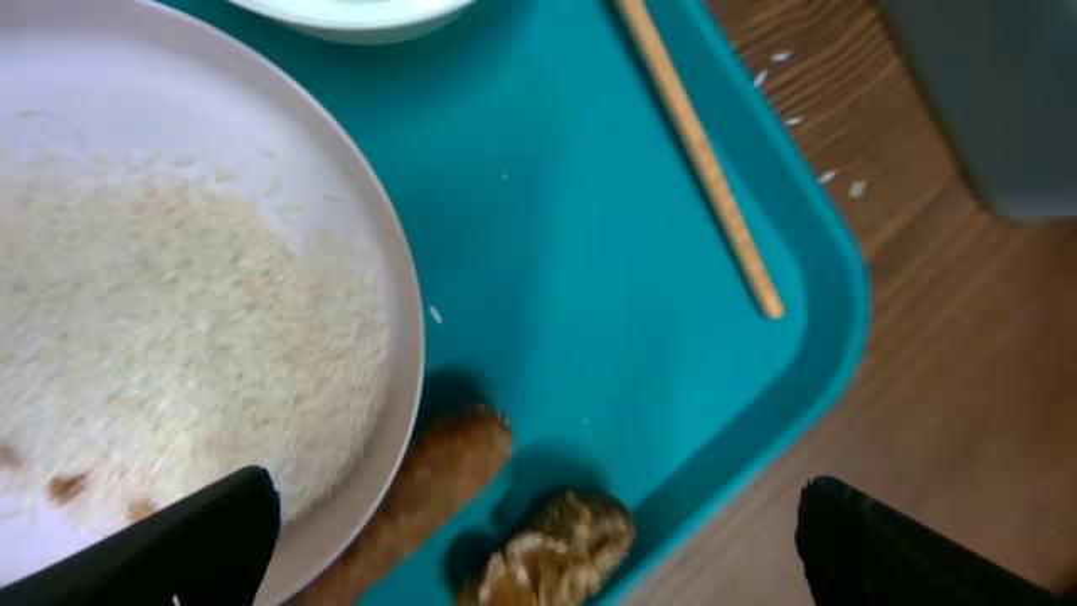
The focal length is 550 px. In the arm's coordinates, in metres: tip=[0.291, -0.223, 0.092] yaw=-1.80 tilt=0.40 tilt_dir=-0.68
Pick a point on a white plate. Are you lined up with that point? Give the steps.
White plate: at (132, 86)
Going straight down, the gripper lands at: (486, 371)
Error right in the picture ≈ -0.102 m
Error up in the picture ≈ 0.088 m
Picture right, in the arm's axes = (cos(yaw), sin(yaw)) = (cos(-1.80), sin(-1.80)) = (-0.227, -0.974)
Picture up, in the arm's axes = (-sin(yaw), cos(yaw)) = (0.974, -0.227)
Move = error right · picture right + error up · picture up = -0.102 · (-0.227, -0.974) + 0.088 · (0.974, -0.227) = (0.109, 0.079) m
New position = tip + move = (0.291, -0.223) + (0.109, 0.079) = (0.400, -0.144) m
Distance to move = √(0.109² + 0.079²) = 0.135 m
Lined up (within 0.02 m)? 0.135 ≥ 0.02, so no
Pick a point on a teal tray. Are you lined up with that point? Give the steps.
Teal tray: at (657, 388)
Going straight down, the gripper lands at: (486, 371)
Error right in the picture ≈ 0.065 m
Error up in the picture ≈ -0.009 m
Picture right, in the arm's axes = (cos(yaw), sin(yaw)) = (cos(-1.80), sin(-1.80)) = (-0.227, -0.974)
Picture up, in the arm's axes = (-sin(yaw), cos(yaw)) = (0.974, -0.227)
Move = error right · picture right + error up · picture up = 0.065 · (-0.227, -0.974) + (-0.009) · (0.974, -0.227) = (-0.024, -0.061) m
New position = tip + move = (0.291, -0.223) + (-0.024, -0.061) = (0.267, -0.284) m
Distance to move = √((-0.024)² + (-0.061)²) = 0.066 m
Lined up (within 0.02 m)? 0.066 ≥ 0.02, so no
